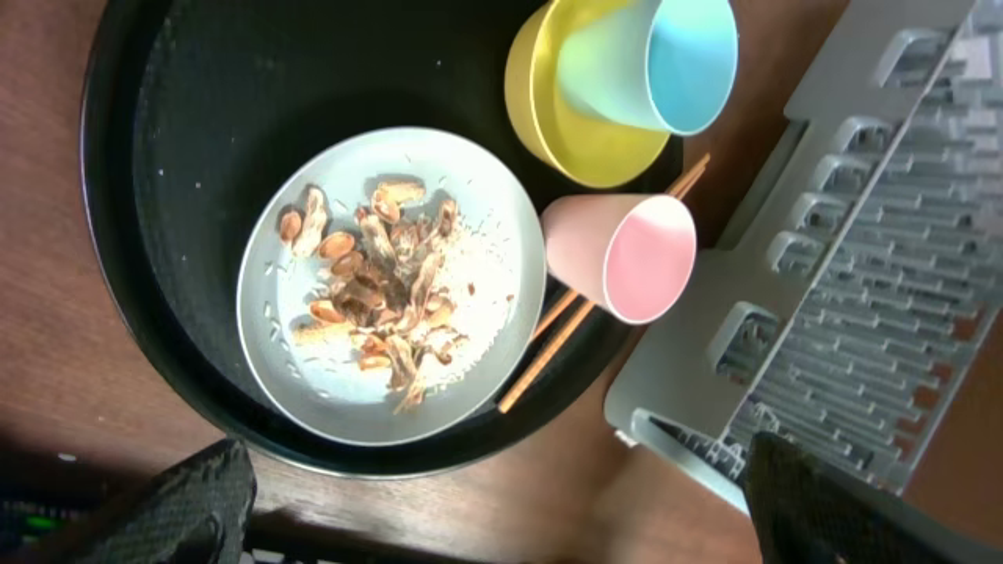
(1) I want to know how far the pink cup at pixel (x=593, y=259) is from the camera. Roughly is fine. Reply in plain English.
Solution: The pink cup at pixel (x=593, y=259) appears at a camera distance of 30 cm.
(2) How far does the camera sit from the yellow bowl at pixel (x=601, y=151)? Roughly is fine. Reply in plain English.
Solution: The yellow bowl at pixel (x=601, y=151) lies at roughly 34 cm from the camera.
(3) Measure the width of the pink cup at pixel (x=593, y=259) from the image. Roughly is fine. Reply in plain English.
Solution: The real width of the pink cup at pixel (x=593, y=259) is roughly 9 cm.
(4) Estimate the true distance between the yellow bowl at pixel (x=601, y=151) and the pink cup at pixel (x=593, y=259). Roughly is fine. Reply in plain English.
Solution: Between the yellow bowl at pixel (x=601, y=151) and the pink cup at pixel (x=593, y=259), the distance is 9 cm.
